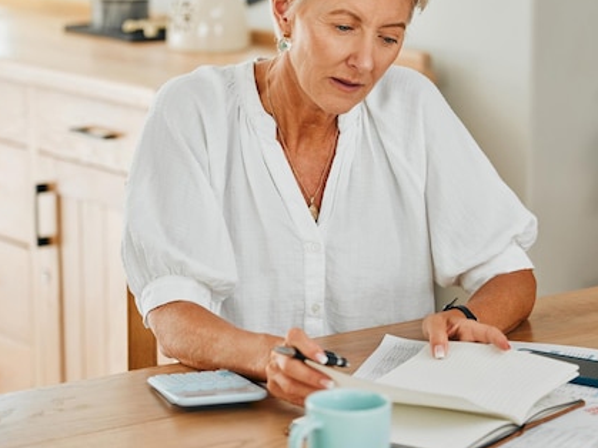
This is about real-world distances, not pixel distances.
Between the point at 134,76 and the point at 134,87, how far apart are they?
4.9 inches

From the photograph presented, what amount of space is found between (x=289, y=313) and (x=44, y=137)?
1.37 meters

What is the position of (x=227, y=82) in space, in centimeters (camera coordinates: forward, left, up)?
(198, 10, 20)

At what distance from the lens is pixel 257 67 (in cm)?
203

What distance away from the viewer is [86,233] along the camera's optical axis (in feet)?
10.3

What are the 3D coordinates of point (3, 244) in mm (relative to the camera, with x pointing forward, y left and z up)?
(3334, 710, -50)

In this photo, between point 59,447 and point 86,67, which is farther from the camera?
point 86,67

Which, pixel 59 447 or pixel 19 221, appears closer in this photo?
pixel 59 447

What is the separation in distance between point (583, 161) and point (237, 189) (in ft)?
3.56

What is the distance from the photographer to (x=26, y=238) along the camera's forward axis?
3.26 meters

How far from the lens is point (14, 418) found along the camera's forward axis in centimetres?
148

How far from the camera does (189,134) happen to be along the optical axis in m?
1.89

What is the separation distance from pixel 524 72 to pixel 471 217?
0.78 meters

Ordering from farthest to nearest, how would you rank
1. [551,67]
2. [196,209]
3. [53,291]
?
[53,291] → [551,67] → [196,209]

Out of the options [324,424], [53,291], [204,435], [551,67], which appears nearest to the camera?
[324,424]

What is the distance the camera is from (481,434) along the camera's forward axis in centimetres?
137

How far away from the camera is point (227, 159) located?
1934mm

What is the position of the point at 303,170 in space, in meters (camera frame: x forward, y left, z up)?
(1.98, -0.01, 0.08)

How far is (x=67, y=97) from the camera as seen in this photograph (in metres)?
3.06

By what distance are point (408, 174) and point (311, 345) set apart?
0.54 m

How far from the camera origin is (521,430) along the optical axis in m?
1.42

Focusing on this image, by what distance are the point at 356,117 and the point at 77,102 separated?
1166 millimetres
